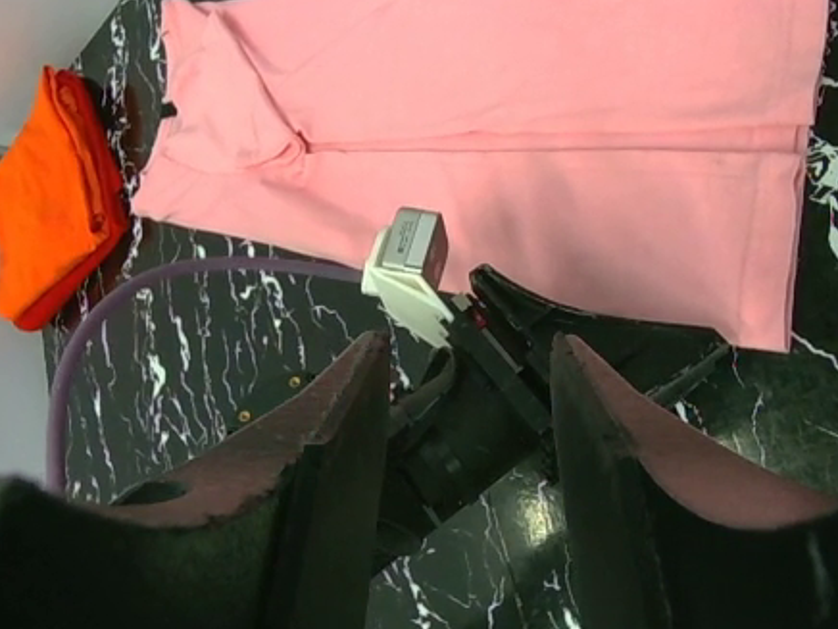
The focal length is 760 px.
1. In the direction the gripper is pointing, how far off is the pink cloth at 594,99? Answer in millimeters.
~266 millimeters
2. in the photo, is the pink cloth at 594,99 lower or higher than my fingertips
higher
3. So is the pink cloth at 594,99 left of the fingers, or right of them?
right
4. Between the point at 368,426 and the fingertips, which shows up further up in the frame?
the fingertips
